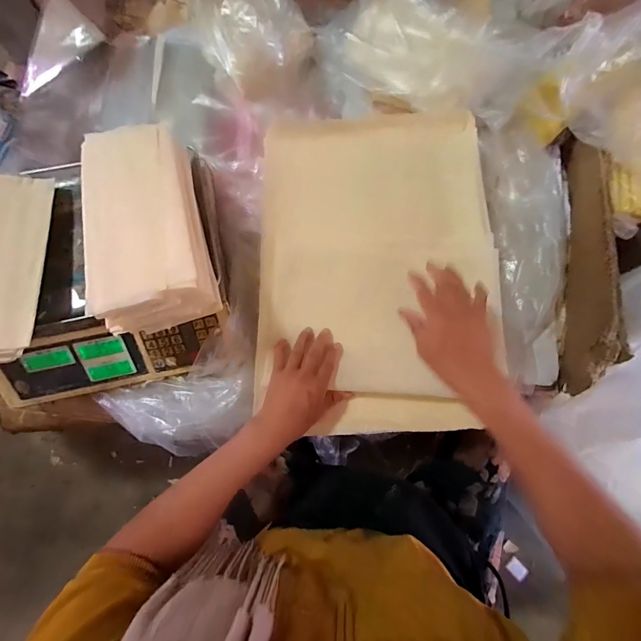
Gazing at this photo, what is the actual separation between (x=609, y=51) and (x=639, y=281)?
31.0cm

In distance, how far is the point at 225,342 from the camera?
49.1 cm

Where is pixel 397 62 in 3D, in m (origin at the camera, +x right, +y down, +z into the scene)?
(0.137, -0.457, 0.614)

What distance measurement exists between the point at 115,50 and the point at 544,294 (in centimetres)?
85.7

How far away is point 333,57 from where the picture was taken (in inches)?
24.95

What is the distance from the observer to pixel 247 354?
1.671 ft

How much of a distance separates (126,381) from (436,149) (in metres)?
0.594

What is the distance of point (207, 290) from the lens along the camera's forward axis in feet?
1.311

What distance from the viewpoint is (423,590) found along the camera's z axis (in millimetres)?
303

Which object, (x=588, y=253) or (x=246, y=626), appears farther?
(x=588, y=253)

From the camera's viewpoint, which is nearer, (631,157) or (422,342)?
(422,342)

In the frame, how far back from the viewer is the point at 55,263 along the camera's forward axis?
445mm

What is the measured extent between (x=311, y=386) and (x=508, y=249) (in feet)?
1.293

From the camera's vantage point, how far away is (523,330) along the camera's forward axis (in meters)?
0.532

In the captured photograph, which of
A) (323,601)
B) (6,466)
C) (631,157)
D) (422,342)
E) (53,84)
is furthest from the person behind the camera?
(6,466)

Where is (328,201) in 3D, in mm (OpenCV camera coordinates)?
(13, -185, 542)

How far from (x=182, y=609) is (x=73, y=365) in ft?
1.247

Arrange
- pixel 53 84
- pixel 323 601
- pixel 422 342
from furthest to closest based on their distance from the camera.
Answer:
pixel 53 84, pixel 422 342, pixel 323 601

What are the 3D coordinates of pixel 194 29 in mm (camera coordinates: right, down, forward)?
(-248, -573, 683)

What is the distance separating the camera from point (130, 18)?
68.9 cm

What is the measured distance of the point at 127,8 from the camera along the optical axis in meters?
0.686

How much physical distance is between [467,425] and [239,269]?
388 millimetres

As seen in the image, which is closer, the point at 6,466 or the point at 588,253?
the point at 588,253
